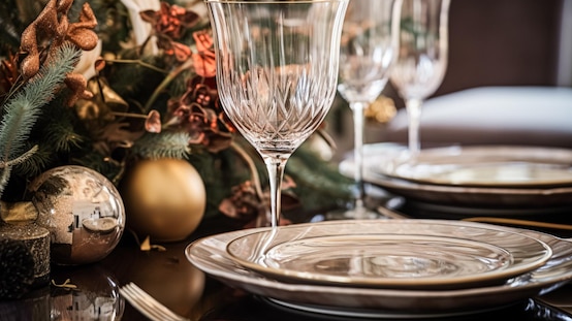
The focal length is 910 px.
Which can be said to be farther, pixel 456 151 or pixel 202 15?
pixel 456 151

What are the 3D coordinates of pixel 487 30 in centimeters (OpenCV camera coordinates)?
(73, -47, 329)

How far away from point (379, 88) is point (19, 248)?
619 millimetres

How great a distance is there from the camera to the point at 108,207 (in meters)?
0.75

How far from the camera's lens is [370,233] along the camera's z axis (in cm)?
74

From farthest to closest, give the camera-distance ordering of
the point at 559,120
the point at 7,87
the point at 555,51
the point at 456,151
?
1. the point at 555,51
2. the point at 559,120
3. the point at 456,151
4. the point at 7,87

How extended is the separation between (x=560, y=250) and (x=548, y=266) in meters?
0.04

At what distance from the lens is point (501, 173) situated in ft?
3.79

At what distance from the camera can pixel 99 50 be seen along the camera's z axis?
87 cm

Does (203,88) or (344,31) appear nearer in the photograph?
(203,88)

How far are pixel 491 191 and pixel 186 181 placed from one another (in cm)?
33

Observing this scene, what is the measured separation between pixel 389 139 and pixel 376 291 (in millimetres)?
2189

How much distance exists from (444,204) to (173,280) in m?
0.40

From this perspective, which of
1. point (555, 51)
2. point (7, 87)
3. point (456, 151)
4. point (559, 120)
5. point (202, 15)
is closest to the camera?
point (7, 87)

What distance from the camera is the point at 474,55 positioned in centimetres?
330

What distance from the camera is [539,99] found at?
2.73m

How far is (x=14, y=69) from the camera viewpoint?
773mm

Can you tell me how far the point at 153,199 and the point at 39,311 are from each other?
9.1 inches

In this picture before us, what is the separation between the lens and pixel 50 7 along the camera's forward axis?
70cm

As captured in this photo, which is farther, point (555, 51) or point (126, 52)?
point (555, 51)

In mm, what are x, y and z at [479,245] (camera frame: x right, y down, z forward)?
(149, 65, 701)

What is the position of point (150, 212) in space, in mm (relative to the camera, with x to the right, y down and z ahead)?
(-125, 47, 835)

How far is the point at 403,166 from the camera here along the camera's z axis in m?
1.17
